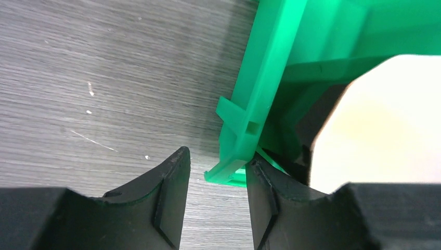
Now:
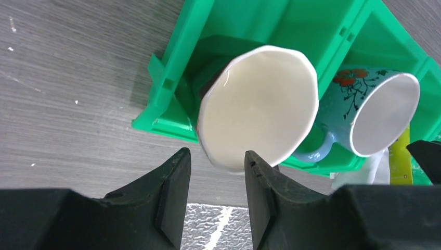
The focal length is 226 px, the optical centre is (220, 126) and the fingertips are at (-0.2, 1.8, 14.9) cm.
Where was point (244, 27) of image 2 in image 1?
[318, 50]
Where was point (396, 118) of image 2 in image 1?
out of view
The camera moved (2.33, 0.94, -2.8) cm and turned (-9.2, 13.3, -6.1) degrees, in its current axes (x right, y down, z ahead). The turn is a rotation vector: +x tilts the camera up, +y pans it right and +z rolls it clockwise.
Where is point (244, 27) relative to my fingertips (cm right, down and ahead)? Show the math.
Same point in image 1: (318, 50)
Lens distortion: small
Corrected for the turn = (318, 50) rotated by (9.2, -13.3, 6.1) degrees = (274, 23)
Parallax in x = 274 - 244 = 30 px
Pixels from centre = 274 - 220 = 54 px
Depth = (focal length · move right - pixels from centre · move ahead) / parallax = (226 · 2.33 - 54 · (-2.8)) / 30 = (526.58 - (-151.2)) / 30 = 677.78 / 30 = 22.6 cm
Right of the camera = (x - centre x) · depth / focal length = (244 - 220) · 22.6 / 226 = 2.4 cm
Down from the camera = (y - centre y) · depth / focal length = (27 - 126) · 22.6 / 226 = -9.9 cm
Offset = (right, down, depth) - fingertips = (2.4, -9.9, 22.6) - (-0.2, 1.8, 14.9) = (2.6, -11.7, 7.7) cm
Is that point where the fingertips would close? no
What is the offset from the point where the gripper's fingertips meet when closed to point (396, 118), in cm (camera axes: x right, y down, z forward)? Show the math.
Same point in image 1: out of view, so can't triangulate
Depth by eye ≈ 20.9 cm
Right of the camera ≈ 16.6 cm
Down from the camera ≈ -0.8 cm
Offset = (right, down, depth) - fingertips = (16.6, -0.8, 20.9) - (-0.2, 1.8, 14.9) = (16.8, -2.6, 6.0) cm
Is that point where the fingertips would close? no
